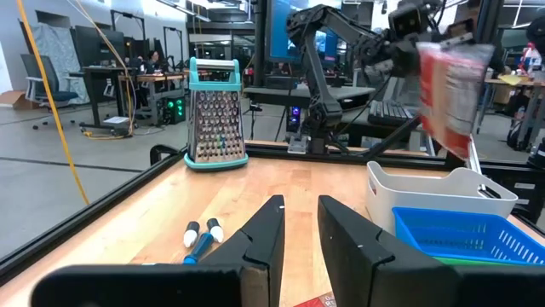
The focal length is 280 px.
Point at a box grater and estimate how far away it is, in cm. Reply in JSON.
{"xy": [216, 150], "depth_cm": 65.1}
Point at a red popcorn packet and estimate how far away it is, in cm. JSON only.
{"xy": [453, 67], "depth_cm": 39.3}
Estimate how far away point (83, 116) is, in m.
4.58
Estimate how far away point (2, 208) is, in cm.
199.1
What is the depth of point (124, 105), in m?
4.47
